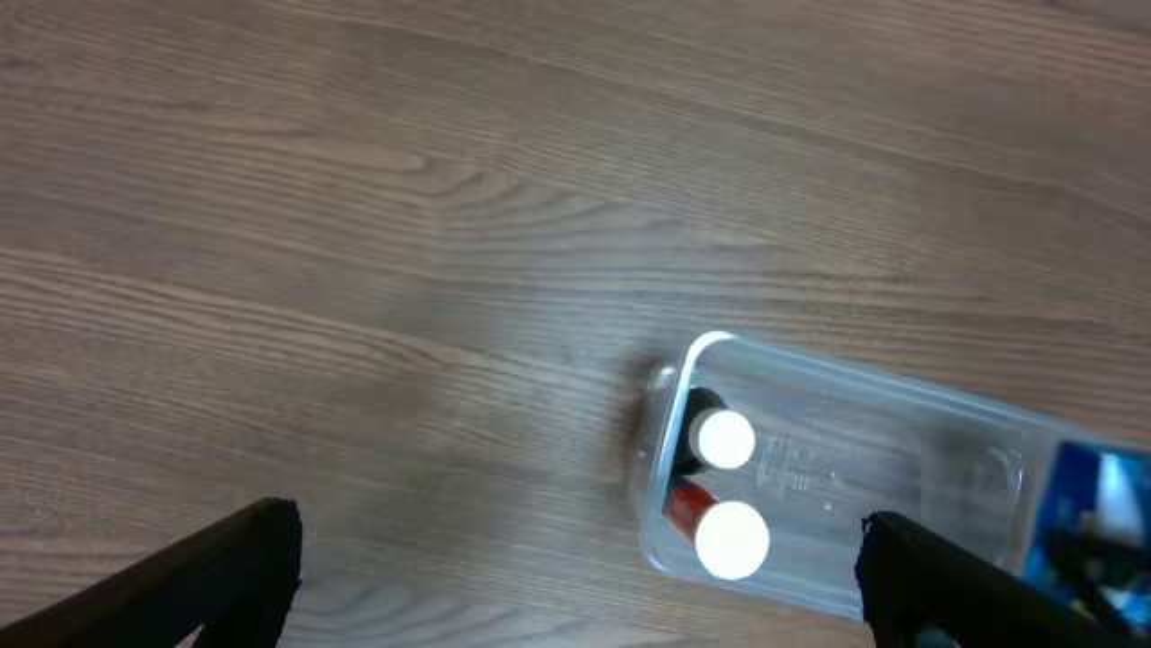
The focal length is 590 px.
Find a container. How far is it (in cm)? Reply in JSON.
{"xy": [876, 441], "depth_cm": 42.6}
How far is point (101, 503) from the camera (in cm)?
35.6
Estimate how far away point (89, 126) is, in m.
0.37
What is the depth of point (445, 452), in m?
0.39
